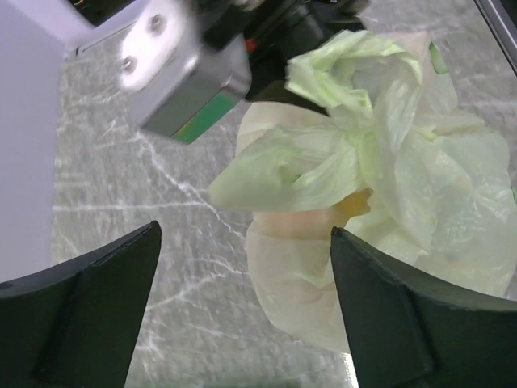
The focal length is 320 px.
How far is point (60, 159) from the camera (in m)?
0.585
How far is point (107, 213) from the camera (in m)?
0.507
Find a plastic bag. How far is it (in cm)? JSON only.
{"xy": [396, 108], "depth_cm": 15.0}
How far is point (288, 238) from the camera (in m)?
0.275
